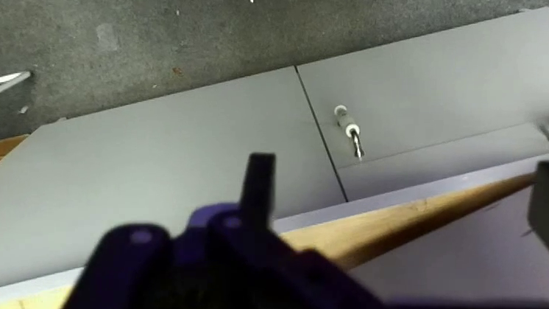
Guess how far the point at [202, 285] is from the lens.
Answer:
0.119m
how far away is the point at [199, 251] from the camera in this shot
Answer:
0.118m
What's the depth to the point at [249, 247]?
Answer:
0.112m
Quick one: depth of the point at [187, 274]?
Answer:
0.117m
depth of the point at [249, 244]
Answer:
0.113m
